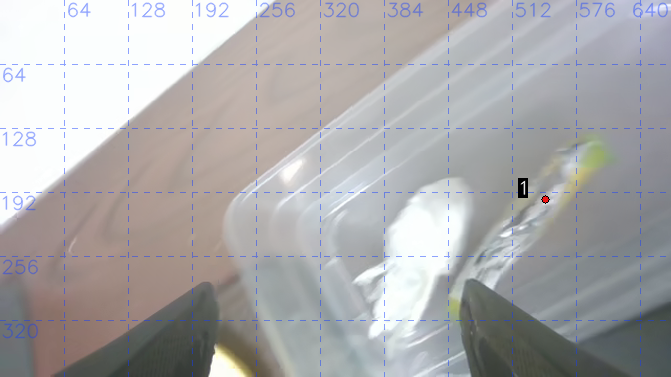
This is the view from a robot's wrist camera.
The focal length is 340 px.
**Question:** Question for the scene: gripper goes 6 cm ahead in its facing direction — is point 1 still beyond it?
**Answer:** yes

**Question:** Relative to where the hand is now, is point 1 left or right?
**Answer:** right

